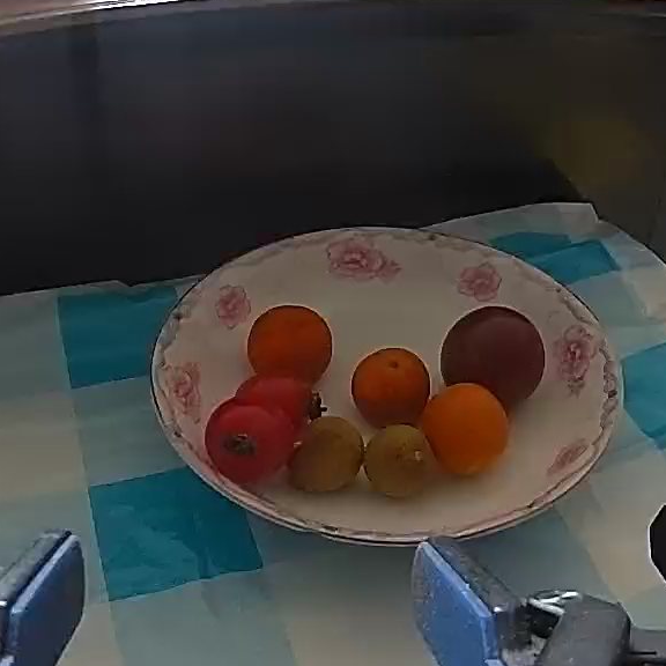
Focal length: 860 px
How far should the jaws open to grab the tomato at 248,437?
Just about 2.9cm.
From the camera, how far is the tomato at 248,437?
28.3cm.
Planning a pinch grasp on the white flowered bowl: how wide is it?
My estimate is 17.7cm.
What is the Euclidean distance between the small orange fruit at 293,343 and the tomato at 248,437?
Around 6.8cm.
Please tell me the depth of the small orange fruit at 293,343 as seen from the camera.
Roughly 34.0cm from the viewpoint.
